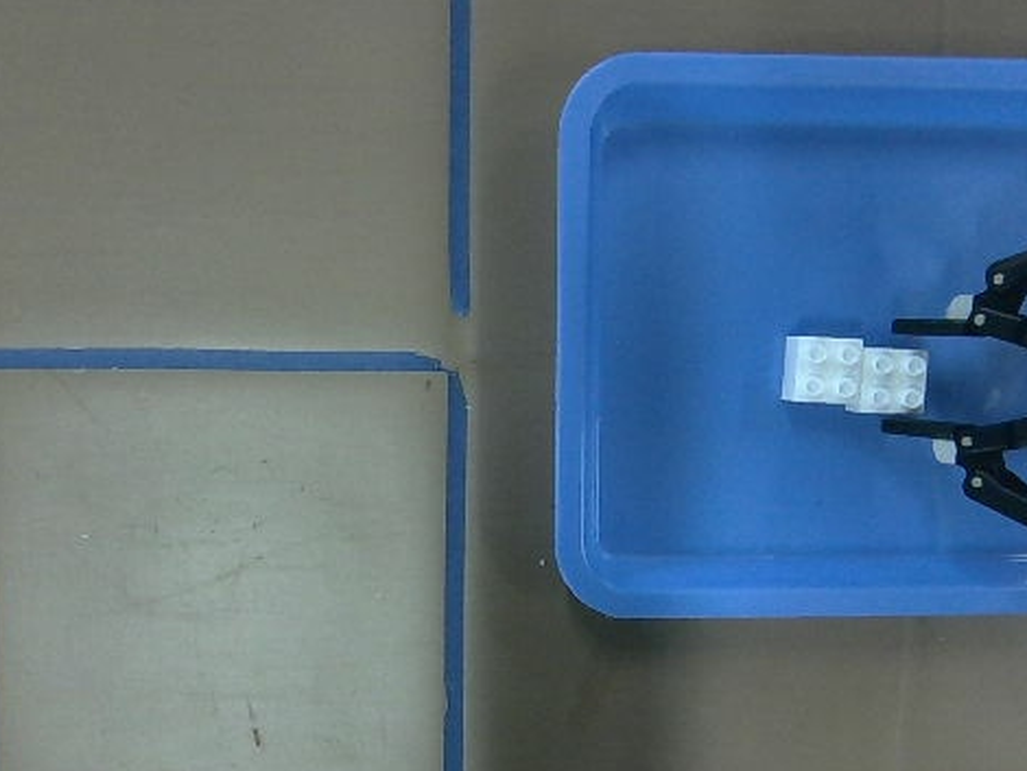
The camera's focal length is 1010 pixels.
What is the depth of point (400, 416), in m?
0.509
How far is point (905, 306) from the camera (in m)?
0.513
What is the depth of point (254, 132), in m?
0.490
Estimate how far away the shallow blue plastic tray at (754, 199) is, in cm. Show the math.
True size ~ 26.3 cm
Edge pixels: (866, 60), (866, 612)
Size in the image = 612 - 60 = 552 px
Distance from the camera = focal length * true size / size in the image = 1010 * 26.3 / 552 = 48.1 cm
